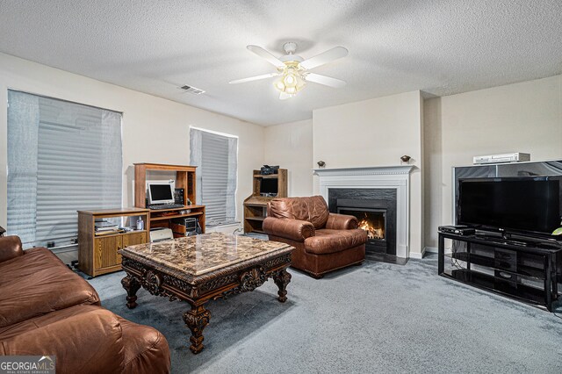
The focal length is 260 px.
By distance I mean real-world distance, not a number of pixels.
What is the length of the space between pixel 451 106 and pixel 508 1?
93.5 inches

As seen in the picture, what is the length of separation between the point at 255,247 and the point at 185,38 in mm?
2133

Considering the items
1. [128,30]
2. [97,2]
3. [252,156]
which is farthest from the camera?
[252,156]

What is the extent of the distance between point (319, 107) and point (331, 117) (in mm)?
292

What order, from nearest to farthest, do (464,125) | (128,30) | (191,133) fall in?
(128,30)
(464,125)
(191,133)

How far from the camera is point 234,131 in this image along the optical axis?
5.73 m

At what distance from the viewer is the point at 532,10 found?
6.95 ft

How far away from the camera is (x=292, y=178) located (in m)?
6.00

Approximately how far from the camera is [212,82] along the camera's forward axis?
3.72 metres

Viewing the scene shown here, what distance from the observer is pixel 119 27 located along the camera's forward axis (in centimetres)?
241

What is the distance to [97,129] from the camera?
3.71m

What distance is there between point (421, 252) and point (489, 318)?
6.15 ft

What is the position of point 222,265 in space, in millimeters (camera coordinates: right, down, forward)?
(-418, 563, 1889)

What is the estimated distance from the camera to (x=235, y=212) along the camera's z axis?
578 cm

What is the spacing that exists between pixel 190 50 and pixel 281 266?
242 centimetres

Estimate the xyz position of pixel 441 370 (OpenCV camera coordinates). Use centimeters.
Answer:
(96, 110, 159)

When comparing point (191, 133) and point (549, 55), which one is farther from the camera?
point (191, 133)

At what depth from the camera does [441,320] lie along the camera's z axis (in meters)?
2.18

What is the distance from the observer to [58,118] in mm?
3346

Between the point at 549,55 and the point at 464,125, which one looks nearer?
the point at 549,55

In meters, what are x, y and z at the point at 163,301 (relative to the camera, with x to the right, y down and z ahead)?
(-1.09, 1.07, 2.46)

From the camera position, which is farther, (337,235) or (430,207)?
(430,207)

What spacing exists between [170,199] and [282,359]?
328 cm
